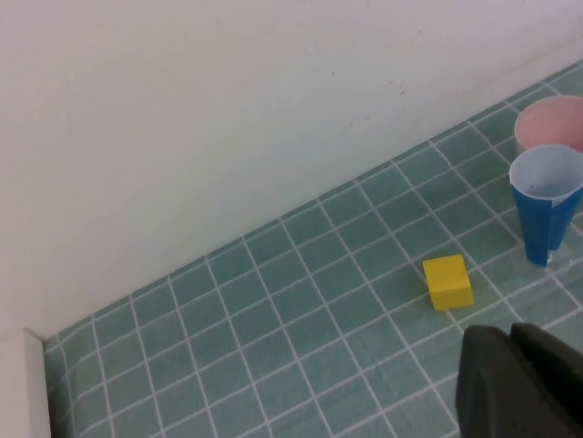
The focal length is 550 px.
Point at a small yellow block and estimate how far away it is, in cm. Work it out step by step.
Location: (446, 274)
Endpoints: (442, 257), (454, 307)
Size in the image = √((454 − 442)² + (307 − 257)²) = 51 px
Actual size ≈ 4.7 cm
Distance from the camera = focal length × actual size ÷ size in the image = 550 × 4.7 ÷ 51 = 50.7 cm
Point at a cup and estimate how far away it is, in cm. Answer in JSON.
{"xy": [547, 171], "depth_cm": 44.8}
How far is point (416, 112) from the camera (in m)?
0.63
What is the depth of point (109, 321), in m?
0.64
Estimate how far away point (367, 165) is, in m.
0.66
